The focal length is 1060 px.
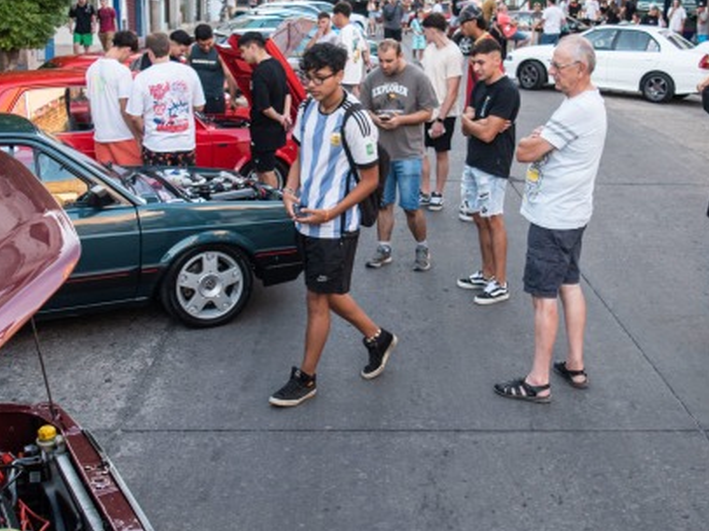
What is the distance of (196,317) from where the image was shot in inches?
278

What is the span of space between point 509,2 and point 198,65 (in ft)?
149

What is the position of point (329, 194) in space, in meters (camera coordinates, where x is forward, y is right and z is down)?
(5.60, -0.13, -0.37)

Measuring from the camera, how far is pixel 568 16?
3768 cm

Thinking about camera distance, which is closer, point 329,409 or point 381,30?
point 329,409

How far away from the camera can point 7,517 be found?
308 centimetres

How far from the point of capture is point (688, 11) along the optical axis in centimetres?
3445

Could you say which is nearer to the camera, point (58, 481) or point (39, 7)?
point (58, 481)

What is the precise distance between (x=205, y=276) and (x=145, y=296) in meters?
0.41

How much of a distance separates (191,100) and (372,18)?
34.2m

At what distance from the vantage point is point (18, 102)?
8783 mm

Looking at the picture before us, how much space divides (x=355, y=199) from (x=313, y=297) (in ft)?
1.96

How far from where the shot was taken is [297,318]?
7344 millimetres

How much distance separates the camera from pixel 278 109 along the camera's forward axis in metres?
9.22

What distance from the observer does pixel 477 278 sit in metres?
7.95

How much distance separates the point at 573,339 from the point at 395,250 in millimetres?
3311

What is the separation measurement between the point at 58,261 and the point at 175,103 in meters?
6.44

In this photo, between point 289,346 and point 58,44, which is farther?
point 58,44

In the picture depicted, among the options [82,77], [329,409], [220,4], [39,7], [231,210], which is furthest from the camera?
[220,4]

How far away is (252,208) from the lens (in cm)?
708

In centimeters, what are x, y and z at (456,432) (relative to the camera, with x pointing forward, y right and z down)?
(553, 53, 86)

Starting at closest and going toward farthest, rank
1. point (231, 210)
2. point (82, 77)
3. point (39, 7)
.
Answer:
point (231, 210), point (82, 77), point (39, 7)

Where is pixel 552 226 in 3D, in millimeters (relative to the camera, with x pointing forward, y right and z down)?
(5732, 1072, -213)
